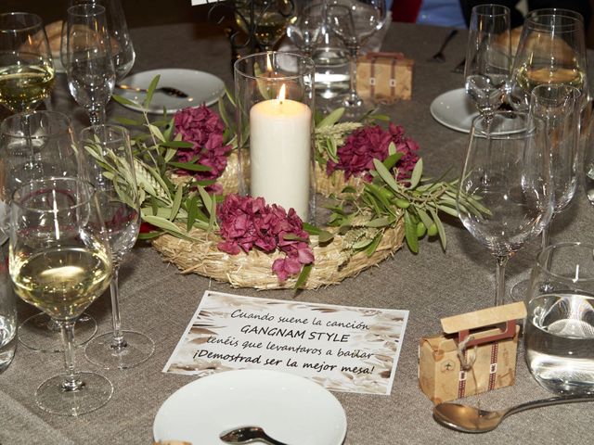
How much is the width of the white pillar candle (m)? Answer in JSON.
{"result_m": 0.06}
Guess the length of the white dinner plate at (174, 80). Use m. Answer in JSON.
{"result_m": 0.15}
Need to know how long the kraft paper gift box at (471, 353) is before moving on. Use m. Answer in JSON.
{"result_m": 0.11}
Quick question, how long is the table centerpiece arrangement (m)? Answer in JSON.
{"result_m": 0.42}
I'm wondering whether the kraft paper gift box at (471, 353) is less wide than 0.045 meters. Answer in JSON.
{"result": false}
